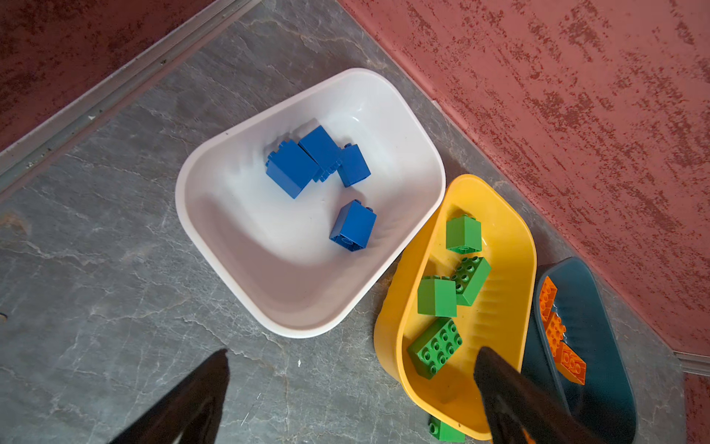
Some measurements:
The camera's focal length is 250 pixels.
- Which side, left or right, should the arm veer to avoid clipping the yellow tub at (492, 324)?
- Left.
- If the photo were mistakenly rotated 180 degrees and then flipped top-to-bottom, which side of centre would the yellow tub at (492, 324) be on, right or left?
- Left.
